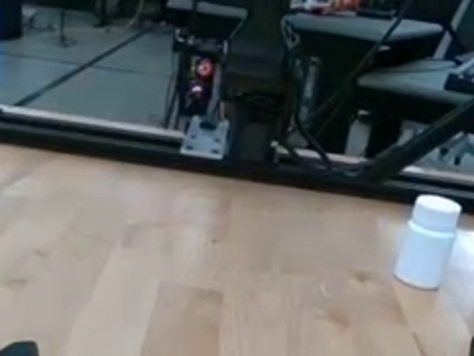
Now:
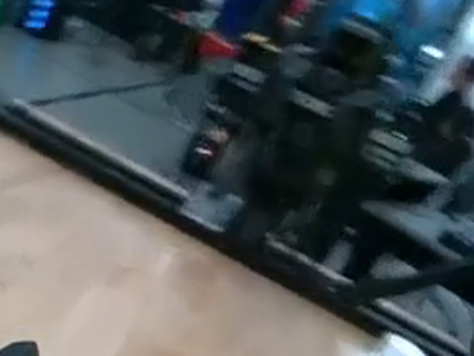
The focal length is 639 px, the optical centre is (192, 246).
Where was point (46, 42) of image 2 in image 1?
[9, 40]
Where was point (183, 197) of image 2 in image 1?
[180, 139]
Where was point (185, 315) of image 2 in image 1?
[212, 249]
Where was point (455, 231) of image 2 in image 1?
[459, 73]
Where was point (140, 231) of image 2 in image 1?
[145, 185]
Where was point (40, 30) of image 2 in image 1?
out of view
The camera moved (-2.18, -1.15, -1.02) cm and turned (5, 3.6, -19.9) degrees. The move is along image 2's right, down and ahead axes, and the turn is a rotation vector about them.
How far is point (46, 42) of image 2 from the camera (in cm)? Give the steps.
Match in image 1: (9, 40)
Lens distortion: small
With the camera's turn undone = (9, 40) rotated by (-5, -3.6, 19.9) degrees = (43, 41)
Shift in x = 43 - 46 = -3 px, too small to triangulate
Estimated depth: about 528.3 cm
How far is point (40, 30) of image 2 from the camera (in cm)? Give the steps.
Match in image 1: out of view, so can't triangulate
Estimated depth: about 507.5 cm
